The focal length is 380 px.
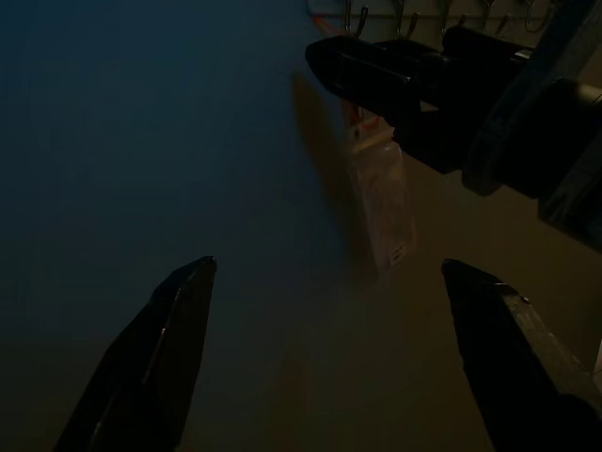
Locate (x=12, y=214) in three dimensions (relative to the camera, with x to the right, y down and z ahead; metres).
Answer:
(-0.148, -0.007, 0.191)

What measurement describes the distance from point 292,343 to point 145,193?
15.0 cm

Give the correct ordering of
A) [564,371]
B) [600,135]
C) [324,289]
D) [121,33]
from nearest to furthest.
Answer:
[564,371]
[600,135]
[121,33]
[324,289]

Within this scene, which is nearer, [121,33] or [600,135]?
[600,135]

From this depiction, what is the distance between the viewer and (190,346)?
3.48 inches

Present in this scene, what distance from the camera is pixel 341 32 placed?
239 millimetres

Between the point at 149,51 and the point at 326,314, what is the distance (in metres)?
0.210

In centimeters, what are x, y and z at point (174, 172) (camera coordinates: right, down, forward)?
(-7.3, -3.2, 21.8)

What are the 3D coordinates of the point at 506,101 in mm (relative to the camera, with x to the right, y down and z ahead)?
(76, -47, 139)

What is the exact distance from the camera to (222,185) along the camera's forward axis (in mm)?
231

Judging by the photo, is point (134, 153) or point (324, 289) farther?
point (324, 289)

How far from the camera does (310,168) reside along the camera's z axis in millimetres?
254

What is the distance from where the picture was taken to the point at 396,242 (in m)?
0.292

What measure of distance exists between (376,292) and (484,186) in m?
0.165

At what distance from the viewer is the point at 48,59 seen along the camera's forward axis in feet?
0.594

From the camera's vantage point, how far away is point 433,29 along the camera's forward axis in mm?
264

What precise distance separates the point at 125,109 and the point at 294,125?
3.90 inches

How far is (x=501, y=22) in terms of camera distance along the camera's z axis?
288mm

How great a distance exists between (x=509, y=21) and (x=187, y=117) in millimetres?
261

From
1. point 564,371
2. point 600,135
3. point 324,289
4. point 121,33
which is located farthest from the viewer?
point 324,289

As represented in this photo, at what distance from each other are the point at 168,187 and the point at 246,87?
0.075 m

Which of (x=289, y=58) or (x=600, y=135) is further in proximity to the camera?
(x=289, y=58)

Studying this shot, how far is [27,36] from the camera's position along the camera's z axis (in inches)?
6.91
